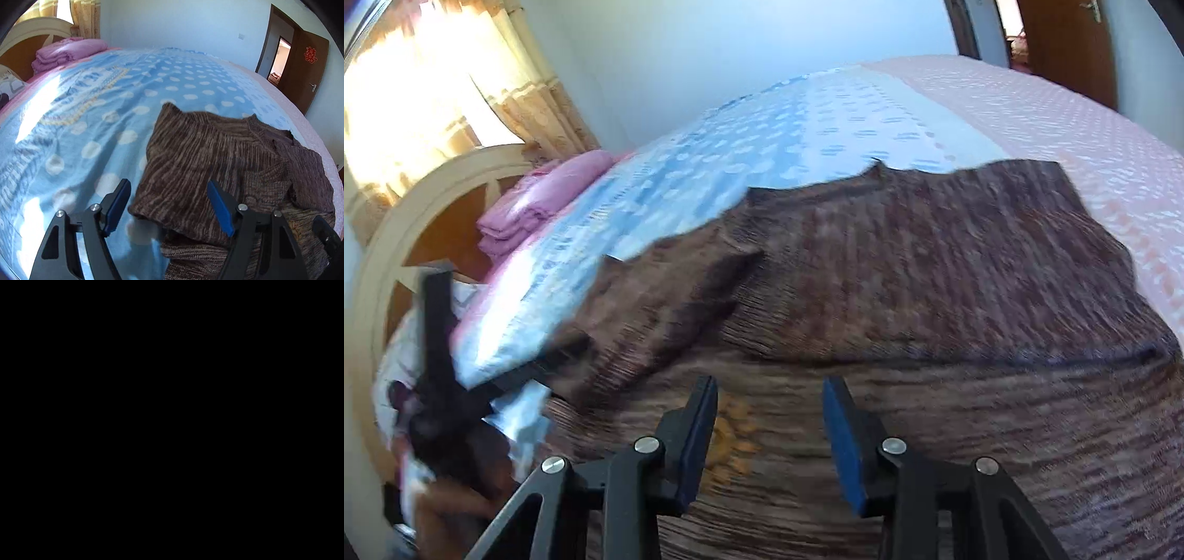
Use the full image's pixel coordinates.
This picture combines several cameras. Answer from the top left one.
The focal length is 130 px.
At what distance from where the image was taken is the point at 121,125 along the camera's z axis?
18.3cm

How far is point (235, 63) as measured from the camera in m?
0.882

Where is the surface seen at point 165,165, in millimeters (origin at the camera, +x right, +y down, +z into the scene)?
(-3, 19, 136)

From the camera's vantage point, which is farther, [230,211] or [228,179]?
[228,179]

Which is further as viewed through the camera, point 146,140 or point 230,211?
point 146,140

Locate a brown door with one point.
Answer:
(310,73)

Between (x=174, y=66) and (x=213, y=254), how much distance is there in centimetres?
53.1

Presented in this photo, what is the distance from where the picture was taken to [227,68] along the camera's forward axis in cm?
58.8

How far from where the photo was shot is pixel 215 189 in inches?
3.54

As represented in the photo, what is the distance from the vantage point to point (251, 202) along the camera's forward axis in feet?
0.357

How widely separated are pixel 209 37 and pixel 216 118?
2.009 metres

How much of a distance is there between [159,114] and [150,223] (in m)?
0.148

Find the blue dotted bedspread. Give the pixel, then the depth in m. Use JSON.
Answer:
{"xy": [90, 121], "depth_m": 0.180}

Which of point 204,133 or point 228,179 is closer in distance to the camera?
point 228,179

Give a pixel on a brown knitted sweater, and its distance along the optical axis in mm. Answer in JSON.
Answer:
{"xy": [215, 154], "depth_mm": 147}

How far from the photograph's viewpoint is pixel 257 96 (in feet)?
1.167

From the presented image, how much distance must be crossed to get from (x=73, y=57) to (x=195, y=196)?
94.2 cm

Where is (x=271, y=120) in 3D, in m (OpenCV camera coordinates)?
(0.270, -0.070, 0.261)

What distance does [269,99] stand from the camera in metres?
0.381

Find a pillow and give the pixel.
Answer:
(10, 86)

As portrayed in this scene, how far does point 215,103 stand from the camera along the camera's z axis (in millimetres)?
263
